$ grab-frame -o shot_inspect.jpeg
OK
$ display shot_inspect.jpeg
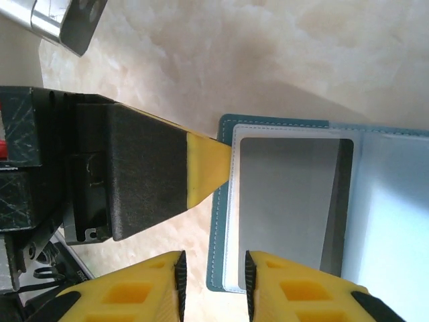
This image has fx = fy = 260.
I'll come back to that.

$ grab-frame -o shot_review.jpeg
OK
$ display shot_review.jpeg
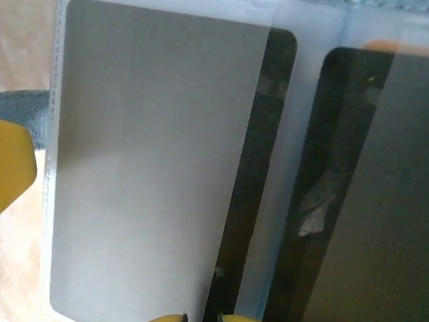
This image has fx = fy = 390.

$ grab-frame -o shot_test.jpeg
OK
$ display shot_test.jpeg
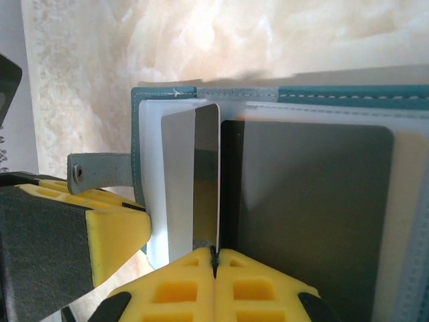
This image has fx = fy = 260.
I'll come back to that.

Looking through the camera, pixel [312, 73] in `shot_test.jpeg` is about 0.078 m away.
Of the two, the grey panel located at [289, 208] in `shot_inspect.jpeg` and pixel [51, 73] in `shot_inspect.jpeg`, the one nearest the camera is the grey panel located at [289, 208] in `shot_inspect.jpeg`.
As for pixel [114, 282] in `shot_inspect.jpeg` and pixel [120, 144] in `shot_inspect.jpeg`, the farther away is pixel [120, 144] in `shot_inspect.jpeg`.
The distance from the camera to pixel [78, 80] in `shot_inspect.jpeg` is 0.307 m.
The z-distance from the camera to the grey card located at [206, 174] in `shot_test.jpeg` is 0.095 m.
